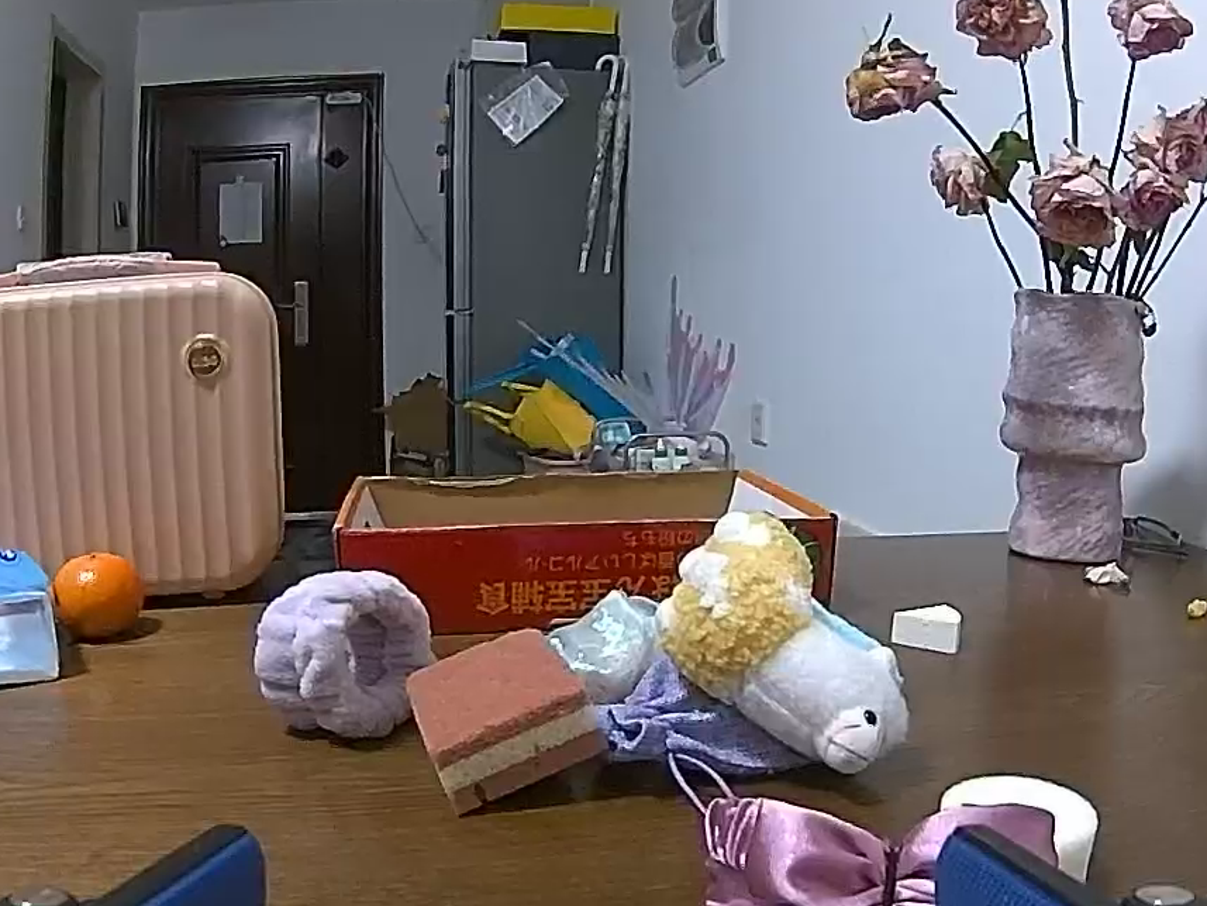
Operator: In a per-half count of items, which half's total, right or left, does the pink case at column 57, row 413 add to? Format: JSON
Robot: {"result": "left"}
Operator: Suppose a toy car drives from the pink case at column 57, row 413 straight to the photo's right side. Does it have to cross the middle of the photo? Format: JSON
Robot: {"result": "yes"}
